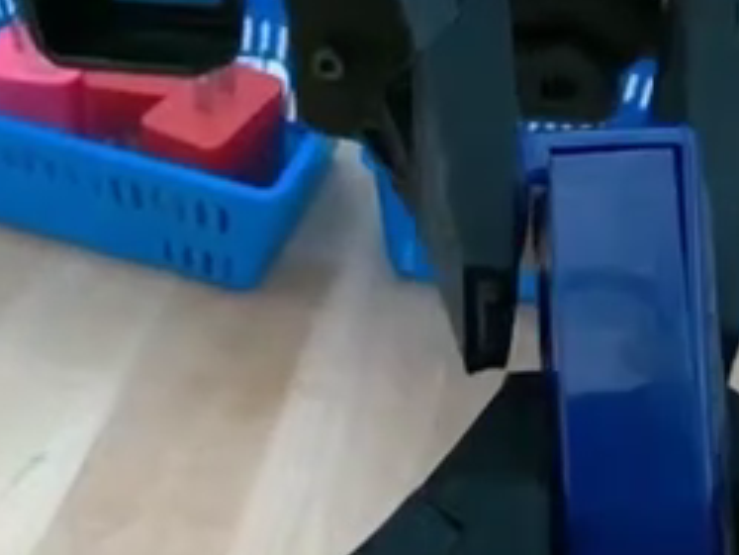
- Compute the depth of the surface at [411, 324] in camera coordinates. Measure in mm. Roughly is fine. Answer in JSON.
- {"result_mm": 331}
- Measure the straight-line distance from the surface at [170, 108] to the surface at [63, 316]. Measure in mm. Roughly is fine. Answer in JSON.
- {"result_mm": 75}
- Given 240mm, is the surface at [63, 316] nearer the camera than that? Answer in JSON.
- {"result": false}
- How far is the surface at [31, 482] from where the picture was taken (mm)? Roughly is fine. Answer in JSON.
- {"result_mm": 282}
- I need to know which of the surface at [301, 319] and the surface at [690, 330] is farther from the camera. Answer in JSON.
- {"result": "surface at [301, 319]"}
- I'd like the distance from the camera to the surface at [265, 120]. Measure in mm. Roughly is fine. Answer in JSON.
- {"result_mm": 324}
